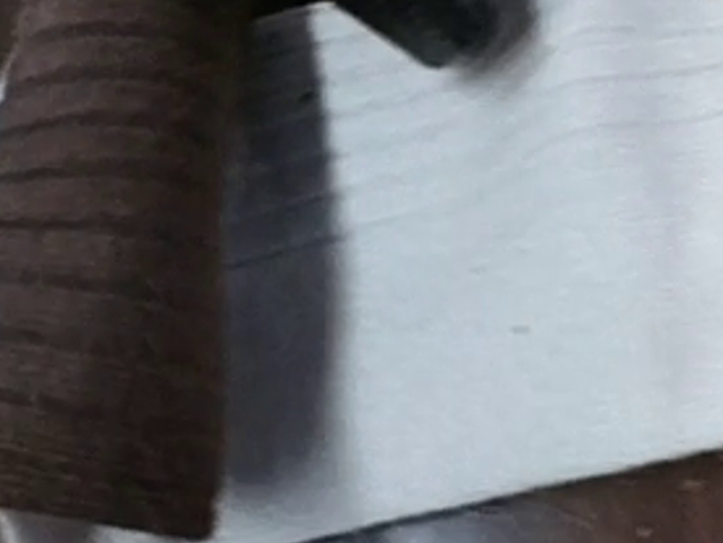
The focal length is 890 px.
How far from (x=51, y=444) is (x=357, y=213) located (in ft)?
0.179

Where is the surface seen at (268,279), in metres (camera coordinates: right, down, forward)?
(-0.013, 0.001, 0.124)

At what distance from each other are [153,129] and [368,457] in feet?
0.160

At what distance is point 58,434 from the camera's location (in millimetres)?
84

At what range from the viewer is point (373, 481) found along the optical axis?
4.43 inches

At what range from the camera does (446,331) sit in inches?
4.30

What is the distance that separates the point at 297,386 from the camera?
12.0cm

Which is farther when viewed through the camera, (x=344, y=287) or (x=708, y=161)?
(x=344, y=287)

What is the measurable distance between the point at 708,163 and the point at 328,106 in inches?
2.17

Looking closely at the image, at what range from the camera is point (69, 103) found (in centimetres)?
9.9

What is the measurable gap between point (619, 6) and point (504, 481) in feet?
0.199

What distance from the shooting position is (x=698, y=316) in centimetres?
9.4

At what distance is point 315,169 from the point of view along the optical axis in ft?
0.415

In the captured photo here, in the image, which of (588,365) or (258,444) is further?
(258,444)

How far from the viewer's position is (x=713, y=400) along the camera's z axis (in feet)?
0.302

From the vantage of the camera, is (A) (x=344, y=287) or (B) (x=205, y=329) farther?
(A) (x=344, y=287)

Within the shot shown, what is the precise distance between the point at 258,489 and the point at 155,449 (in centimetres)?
3.2

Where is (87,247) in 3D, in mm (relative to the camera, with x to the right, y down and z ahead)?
(-29, -3, 93)

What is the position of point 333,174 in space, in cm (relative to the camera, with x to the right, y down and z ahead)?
(-0.4, -1.4, 12.5)

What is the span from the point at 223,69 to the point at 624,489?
7.2 centimetres

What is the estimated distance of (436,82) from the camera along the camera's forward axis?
0.122 metres
